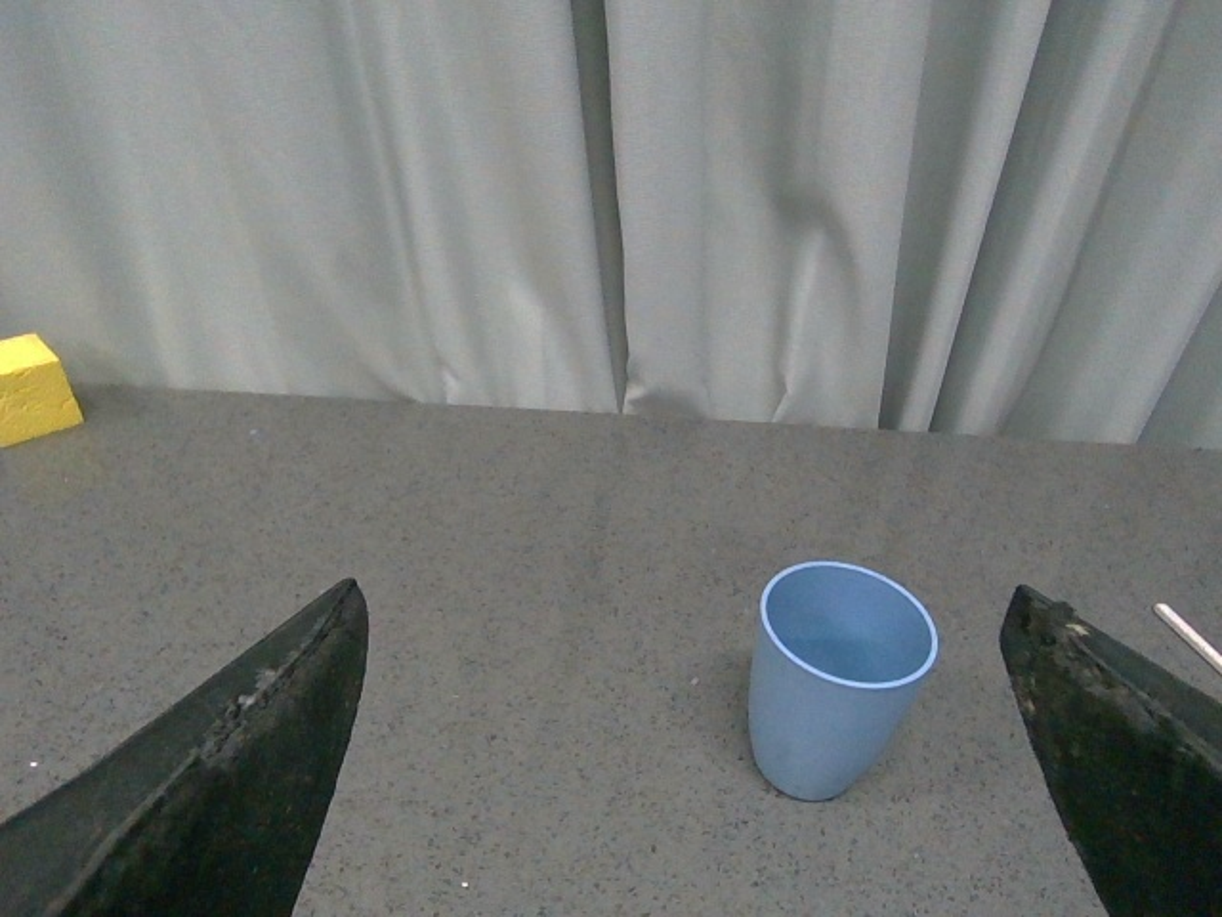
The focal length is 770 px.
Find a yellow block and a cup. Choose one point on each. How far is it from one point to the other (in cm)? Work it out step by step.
Yellow block: at (35, 388), depth ≈ 60.3 cm
Cup: at (831, 698), depth ≈ 31.8 cm
Gap in the image plane ≈ 57.4 cm
Depth gap = 60.3 - 31.8 = 28.5 cm
Distance = √(gap in the image plane² + depth gap²) = √(57.4² + 28.5²) = 64.1 cm
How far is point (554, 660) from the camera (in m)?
0.446
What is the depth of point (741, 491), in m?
0.614
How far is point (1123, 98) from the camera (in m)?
0.554
